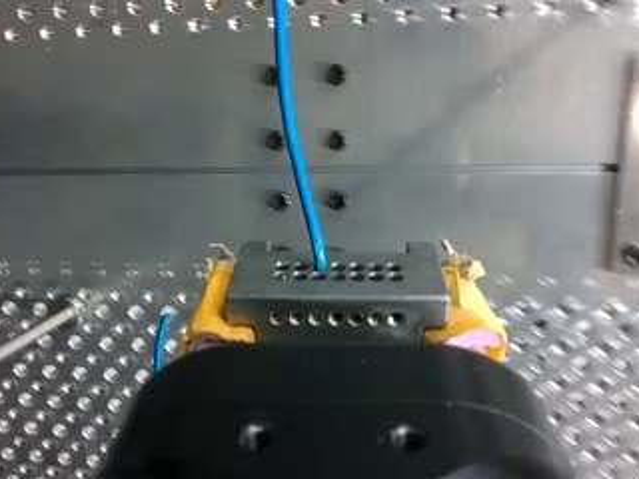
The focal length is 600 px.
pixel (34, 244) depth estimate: 34 cm.
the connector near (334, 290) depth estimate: 12 cm.
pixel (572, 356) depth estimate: 30 cm.
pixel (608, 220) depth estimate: 28 cm.
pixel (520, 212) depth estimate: 29 cm.
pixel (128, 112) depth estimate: 31 cm.
